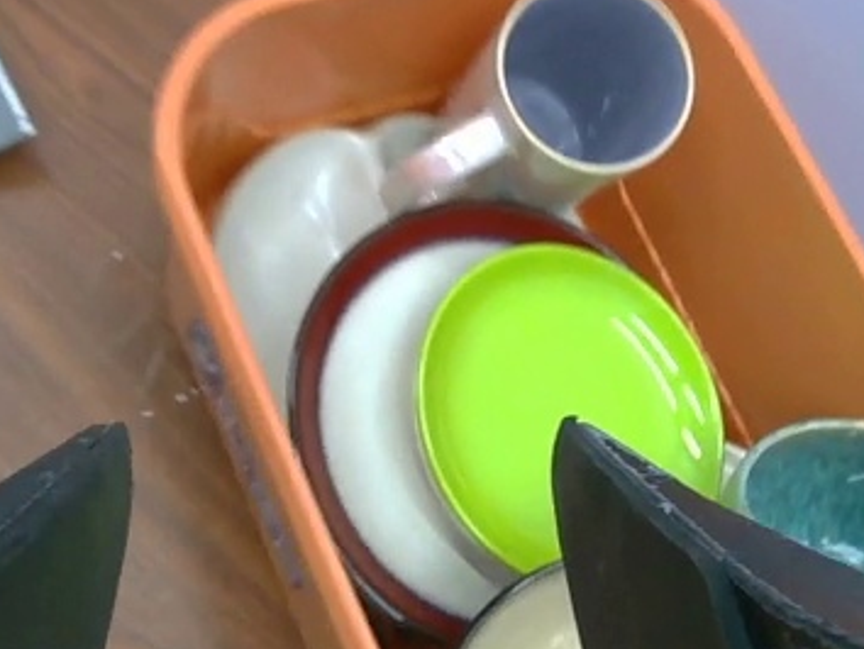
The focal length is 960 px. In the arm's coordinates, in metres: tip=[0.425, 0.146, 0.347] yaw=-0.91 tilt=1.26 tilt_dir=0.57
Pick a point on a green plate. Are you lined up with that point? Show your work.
Green plate: pixel (550, 335)
Going straight down, the gripper lands at: (155, 610)
Offset right in the picture ≈ 0.153 m
Offset up in the picture ≈ 0.113 m
Picture right, in the arm's axes = (cos(yaw), sin(yaw)) = (cos(-0.91), sin(-0.91)) = (0.614, -0.790)
Picture up, in the arm's axes = (-sin(yaw), cos(yaw)) = (0.790, 0.614)
Move = offset right · picture right + offset up · picture up = 0.153 · (0.614, -0.790) + 0.113 · (0.790, 0.614) = (0.183, -0.051) m
Goal = tip + move = (0.425, 0.146) + (0.183, -0.051) = (0.608, 0.095) m
Length of the move = √(0.183² + (-0.051)²) = 0.190 m
Lined up (within 0.02 m)? 0.190 ≥ 0.02, so no
